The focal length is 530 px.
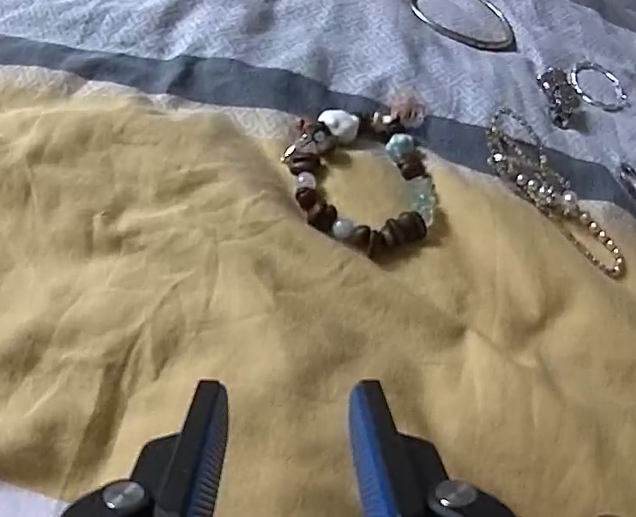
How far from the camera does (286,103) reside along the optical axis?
222 mm

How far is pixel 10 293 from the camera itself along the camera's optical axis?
0.527 ft

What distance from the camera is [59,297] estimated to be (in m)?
0.163

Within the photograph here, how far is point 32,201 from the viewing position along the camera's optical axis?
17.7 cm

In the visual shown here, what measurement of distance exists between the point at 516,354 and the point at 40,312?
0.547ft

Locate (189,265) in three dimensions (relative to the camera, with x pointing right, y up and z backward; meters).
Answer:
(-0.043, -0.002, -0.174)

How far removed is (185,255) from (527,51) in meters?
0.245

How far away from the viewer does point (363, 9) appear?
0.879 feet

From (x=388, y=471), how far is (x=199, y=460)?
0.034m

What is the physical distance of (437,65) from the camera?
0.255 metres

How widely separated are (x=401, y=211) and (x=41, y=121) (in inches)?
6.02

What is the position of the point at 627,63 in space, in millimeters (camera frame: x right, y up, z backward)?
(220, 137, -308)

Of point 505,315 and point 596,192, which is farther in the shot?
point 596,192

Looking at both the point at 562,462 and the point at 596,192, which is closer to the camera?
the point at 562,462

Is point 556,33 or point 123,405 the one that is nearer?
point 123,405

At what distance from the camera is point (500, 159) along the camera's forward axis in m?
0.227

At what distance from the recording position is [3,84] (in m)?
0.203
